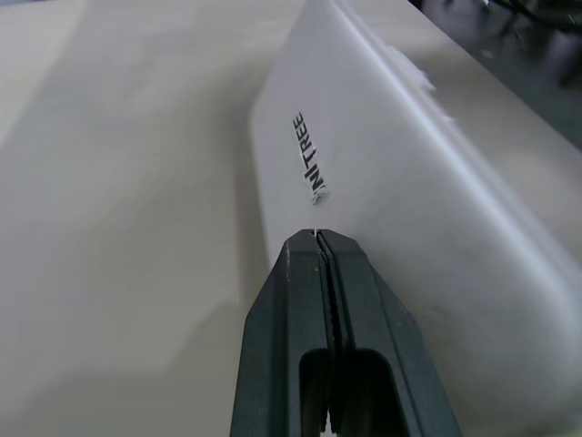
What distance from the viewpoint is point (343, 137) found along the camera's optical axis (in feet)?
0.379

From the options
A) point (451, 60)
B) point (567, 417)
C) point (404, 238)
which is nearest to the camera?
point (567, 417)

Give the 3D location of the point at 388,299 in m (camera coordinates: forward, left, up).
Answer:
(0.069, -0.019, -0.015)

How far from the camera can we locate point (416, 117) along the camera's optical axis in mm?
92

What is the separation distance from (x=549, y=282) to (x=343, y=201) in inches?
2.21

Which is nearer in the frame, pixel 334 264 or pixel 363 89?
pixel 334 264

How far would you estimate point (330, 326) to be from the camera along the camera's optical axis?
0.207ft

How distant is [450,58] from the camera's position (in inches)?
11.85

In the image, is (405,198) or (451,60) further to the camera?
(451,60)

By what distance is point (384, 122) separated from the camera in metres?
0.101

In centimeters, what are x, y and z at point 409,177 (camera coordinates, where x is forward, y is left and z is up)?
(8.9, -2.9, 1.1)

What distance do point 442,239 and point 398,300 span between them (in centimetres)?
2.0

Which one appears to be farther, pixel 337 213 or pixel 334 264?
pixel 337 213

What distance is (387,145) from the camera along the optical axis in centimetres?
9.7

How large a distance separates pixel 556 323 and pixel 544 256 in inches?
0.50

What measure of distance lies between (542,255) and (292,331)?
51mm

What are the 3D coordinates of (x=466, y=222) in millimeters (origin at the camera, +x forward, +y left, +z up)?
(77, -38, 0)

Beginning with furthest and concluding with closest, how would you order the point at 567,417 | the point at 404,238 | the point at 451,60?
the point at 451,60 → the point at 404,238 → the point at 567,417

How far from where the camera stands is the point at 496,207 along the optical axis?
0.245 feet

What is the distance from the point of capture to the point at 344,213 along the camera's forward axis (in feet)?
0.351

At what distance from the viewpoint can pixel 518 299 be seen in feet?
0.222

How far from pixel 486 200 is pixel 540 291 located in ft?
0.068
